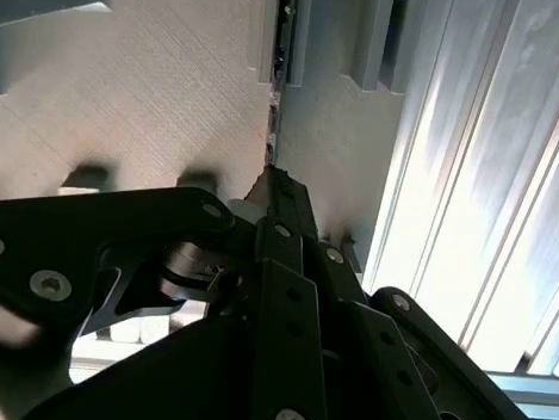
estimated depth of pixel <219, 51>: 180 mm
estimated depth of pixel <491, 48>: 189 mm
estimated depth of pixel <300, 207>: 155 mm
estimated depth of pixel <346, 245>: 217 mm
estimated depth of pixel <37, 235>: 82 mm
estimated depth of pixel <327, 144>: 199 mm
